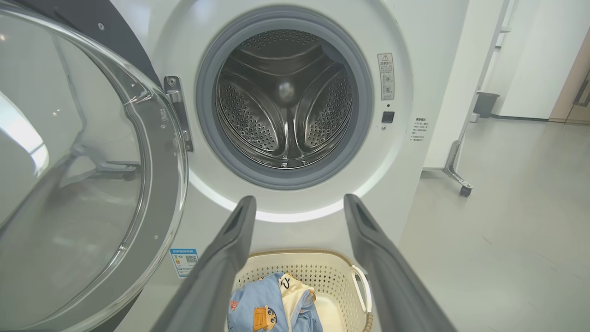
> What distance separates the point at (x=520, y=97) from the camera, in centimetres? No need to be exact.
About 256 cm from the camera.
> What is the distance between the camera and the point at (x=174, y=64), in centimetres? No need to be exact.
It's roughly 37 cm from the lens.
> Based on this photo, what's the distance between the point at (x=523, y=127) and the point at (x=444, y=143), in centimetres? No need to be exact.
I'd say 233 cm.
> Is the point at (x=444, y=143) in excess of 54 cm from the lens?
Yes
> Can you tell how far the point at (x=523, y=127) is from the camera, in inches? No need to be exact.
It's about 97 in away.
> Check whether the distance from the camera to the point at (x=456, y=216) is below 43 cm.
No
